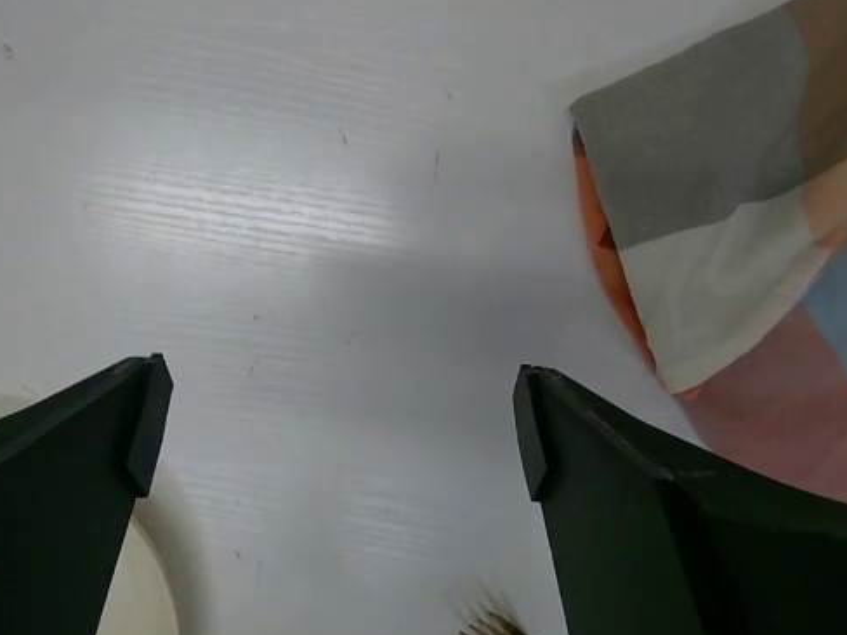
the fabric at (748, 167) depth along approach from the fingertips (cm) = 16
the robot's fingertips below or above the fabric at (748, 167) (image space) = below
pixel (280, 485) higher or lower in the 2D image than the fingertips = lower
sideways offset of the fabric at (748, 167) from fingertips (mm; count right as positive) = 177
